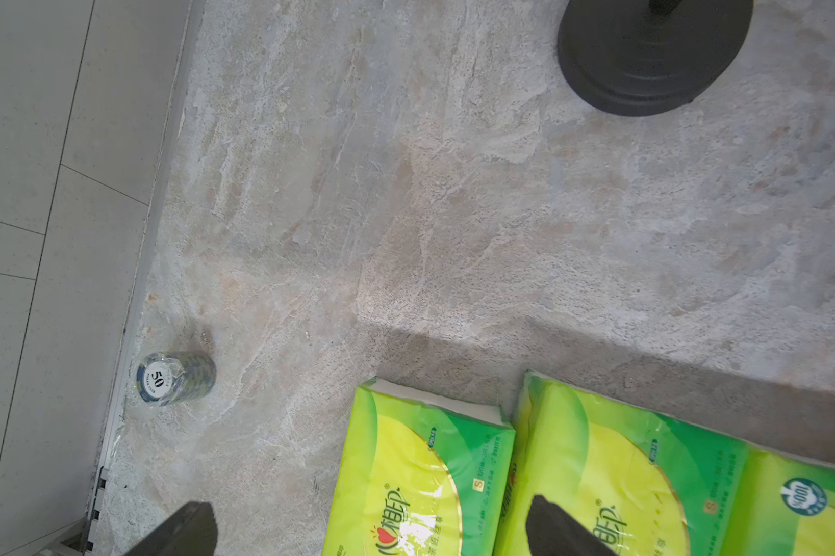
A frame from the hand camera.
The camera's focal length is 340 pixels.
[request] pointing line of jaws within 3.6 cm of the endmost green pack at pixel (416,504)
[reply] nope
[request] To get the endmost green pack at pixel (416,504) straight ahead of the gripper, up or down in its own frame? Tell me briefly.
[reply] Move the gripper down.
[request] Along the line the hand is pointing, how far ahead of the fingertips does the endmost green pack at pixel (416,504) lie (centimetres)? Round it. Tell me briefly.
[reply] Looks like 6 cm.
